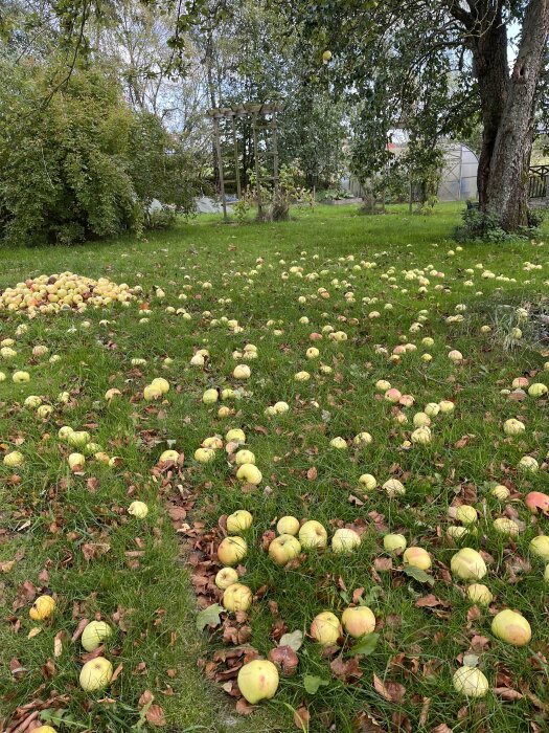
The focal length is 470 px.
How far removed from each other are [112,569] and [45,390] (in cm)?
198

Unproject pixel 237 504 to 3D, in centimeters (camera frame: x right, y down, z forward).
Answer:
(-19, 70, 237)

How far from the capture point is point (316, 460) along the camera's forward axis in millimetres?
2658

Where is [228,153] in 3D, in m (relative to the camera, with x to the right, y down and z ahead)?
(-2.45, -11.33, 24.83)

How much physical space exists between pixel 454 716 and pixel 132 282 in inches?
246

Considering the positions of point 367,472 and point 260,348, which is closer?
point 367,472

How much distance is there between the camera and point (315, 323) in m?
4.82

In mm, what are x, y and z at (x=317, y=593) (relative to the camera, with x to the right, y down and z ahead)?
(171, 905, 1864)

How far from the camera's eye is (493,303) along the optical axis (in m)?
4.82

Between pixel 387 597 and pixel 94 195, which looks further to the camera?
pixel 94 195

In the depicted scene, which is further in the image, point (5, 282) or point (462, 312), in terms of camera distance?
point (5, 282)

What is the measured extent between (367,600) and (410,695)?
0.35 meters

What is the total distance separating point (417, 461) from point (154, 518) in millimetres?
1446

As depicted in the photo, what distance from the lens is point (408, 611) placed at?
177 cm

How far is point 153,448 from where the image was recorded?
9.37 ft

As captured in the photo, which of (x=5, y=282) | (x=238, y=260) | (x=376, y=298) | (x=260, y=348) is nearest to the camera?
(x=260, y=348)

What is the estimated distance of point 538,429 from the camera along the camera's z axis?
2.84 metres

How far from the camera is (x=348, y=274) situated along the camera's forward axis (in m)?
6.64

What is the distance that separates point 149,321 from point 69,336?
0.79 m

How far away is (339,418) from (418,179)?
9864 millimetres

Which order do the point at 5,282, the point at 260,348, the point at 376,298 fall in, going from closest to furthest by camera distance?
1. the point at 260,348
2. the point at 376,298
3. the point at 5,282

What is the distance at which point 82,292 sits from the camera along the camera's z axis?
5719 mm

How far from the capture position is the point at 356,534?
2.07 m
